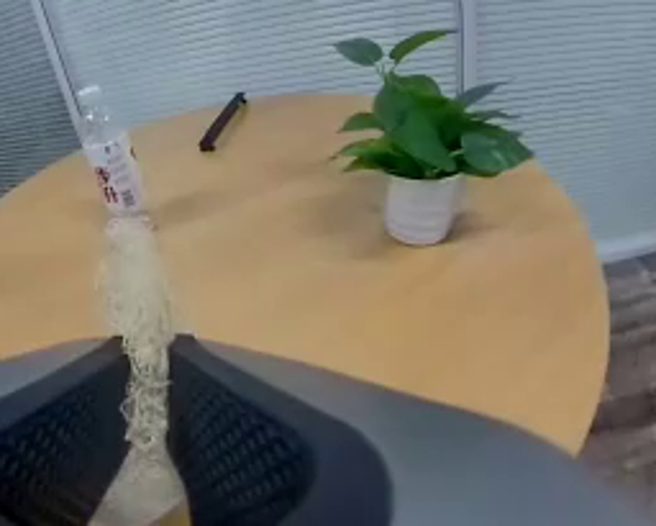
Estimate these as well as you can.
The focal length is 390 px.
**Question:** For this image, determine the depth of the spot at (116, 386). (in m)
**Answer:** I'd say 0.093 m.

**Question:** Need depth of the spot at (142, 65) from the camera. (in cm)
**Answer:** 83.5 cm or so.

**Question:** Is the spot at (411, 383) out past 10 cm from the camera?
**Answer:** Yes

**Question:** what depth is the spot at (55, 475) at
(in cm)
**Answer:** The depth is 6.8 cm.

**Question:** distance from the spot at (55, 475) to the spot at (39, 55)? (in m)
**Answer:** Estimated: 1.194 m.

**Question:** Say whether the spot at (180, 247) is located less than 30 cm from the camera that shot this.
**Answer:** No

